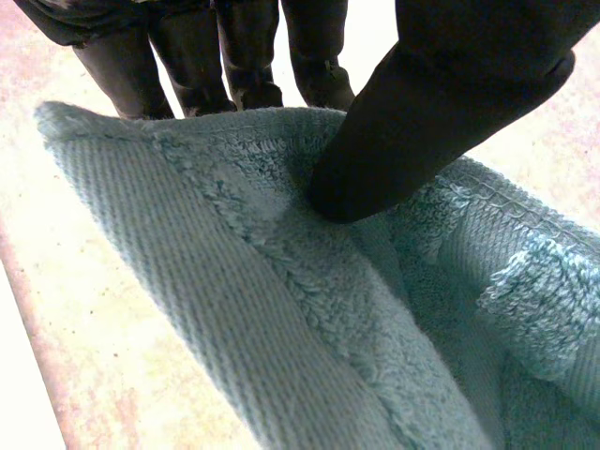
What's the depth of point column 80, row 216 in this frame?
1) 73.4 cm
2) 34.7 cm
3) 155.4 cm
1
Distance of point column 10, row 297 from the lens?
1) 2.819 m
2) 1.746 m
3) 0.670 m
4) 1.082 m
3
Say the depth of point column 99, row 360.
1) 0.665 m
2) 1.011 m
1
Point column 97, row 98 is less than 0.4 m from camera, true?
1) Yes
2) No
2
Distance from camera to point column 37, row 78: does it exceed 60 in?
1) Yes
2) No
2
